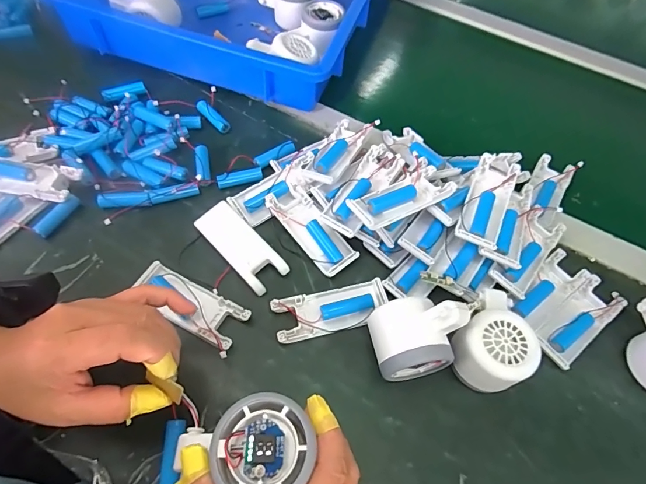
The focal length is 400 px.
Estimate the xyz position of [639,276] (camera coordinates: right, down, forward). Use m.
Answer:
(0.326, 0.035, 0.412)

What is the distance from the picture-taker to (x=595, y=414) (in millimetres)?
339

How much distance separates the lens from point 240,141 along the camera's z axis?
1.604ft

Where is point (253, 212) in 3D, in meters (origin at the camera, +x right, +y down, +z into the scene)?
(-0.072, -0.031, 0.412)

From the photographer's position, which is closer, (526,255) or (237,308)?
(237,308)

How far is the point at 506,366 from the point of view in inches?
12.05

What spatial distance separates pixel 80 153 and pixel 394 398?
406mm

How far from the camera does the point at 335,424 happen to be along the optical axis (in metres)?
0.24

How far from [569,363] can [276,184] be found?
1.055 ft

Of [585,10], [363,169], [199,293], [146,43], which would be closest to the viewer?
[199,293]

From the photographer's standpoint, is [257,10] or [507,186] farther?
[257,10]

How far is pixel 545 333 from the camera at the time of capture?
0.37 meters

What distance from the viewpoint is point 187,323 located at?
13.68 inches

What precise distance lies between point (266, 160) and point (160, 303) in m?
0.21

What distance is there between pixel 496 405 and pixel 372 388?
10.7 centimetres

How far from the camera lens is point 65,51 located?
1.721ft

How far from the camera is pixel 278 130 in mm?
487

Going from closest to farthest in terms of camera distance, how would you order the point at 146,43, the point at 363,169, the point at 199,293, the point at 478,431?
the point at 478,431
the point at 199,293
the point at 363,169
the point at 146,43

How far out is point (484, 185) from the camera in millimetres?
408

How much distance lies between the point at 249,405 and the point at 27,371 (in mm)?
132

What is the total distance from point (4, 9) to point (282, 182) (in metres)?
0.48

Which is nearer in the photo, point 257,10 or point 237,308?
point 237,308

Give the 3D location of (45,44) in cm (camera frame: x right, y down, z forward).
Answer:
(-37.3, -26.6, 53.4)
